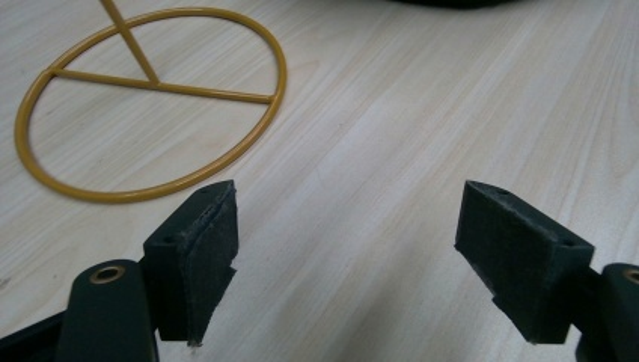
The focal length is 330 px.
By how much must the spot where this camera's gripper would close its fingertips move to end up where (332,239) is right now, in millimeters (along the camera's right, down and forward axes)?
(-4, 19, 34)

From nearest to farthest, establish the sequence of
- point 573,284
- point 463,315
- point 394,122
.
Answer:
point 573,284, point 463,315, point 394,122

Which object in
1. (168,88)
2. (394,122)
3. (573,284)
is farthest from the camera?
(168,88)

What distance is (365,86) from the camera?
0.640 ft

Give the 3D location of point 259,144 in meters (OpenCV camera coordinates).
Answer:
(-0.033, -0.020, 0.179)

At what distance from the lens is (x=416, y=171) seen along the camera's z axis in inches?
6.41

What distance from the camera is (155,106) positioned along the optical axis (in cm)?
19.7

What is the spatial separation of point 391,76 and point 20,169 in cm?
21.7

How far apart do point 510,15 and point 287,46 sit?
152 millimetres

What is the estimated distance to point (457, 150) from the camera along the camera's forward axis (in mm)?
168

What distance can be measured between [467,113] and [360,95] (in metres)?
0.060

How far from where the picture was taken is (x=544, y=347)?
10.4 centimetres

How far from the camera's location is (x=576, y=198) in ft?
0.491

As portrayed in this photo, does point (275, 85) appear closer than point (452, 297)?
No

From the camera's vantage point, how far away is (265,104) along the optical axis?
0.629 feet

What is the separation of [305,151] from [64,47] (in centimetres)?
20.4

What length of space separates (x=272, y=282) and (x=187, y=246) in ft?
0.257

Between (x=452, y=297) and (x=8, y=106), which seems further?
(x=8, y=106)

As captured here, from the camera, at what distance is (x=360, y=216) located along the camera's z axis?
6.01 inches

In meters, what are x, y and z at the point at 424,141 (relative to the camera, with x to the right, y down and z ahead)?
(0.055, -0.021, 0.172)

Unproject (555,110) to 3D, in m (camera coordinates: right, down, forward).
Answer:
(0.128, -0.038, 0.176)

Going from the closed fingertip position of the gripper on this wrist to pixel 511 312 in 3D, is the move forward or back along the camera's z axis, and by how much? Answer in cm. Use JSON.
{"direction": "back", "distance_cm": 3.6}

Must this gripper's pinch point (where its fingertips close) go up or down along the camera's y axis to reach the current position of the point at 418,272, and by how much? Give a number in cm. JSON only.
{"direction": "down", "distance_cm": 3.1}

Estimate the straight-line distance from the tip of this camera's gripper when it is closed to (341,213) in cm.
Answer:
4.1

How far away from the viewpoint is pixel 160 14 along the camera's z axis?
243 millimetres

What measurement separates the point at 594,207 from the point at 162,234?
176 millimetres

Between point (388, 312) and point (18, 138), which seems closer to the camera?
point (388, 312)
